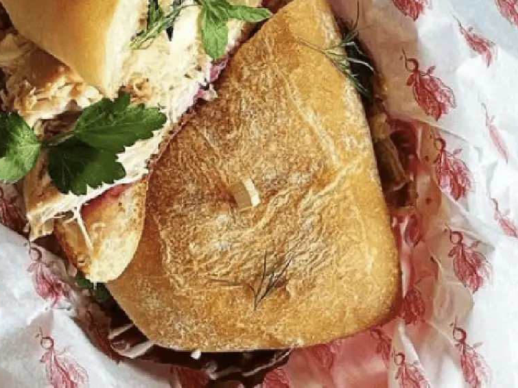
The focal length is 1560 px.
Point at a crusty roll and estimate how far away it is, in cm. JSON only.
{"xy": [296, 212], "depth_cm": 52.9}
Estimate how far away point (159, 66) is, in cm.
50.9
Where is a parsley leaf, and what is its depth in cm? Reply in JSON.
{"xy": [117, 124], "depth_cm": 49.4}
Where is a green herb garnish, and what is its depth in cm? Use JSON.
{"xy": [74, 146], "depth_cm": 49.9}
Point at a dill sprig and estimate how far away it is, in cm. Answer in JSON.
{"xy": [271, 274], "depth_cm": 53.2}
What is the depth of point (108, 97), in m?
0.49
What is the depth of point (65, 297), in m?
0.57
